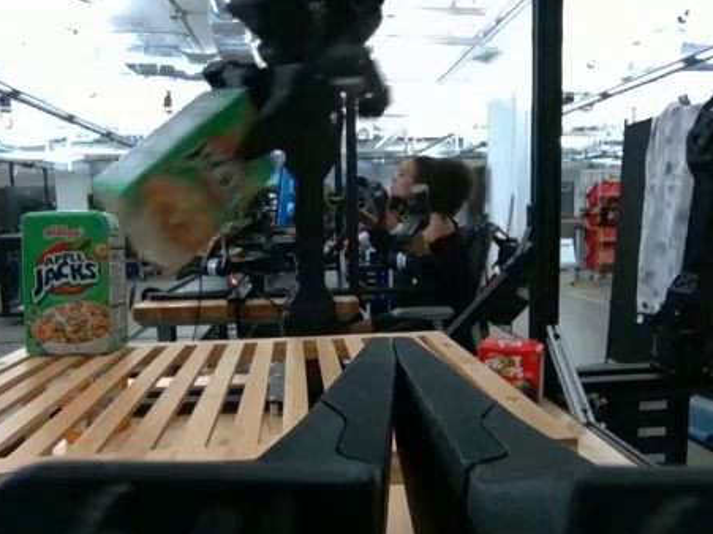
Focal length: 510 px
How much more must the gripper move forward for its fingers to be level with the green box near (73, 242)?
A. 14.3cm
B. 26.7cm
B
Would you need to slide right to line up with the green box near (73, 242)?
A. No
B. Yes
A
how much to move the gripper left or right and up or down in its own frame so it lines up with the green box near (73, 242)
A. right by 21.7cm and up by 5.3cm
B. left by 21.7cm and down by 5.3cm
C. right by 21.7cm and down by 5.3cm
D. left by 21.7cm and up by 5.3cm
B
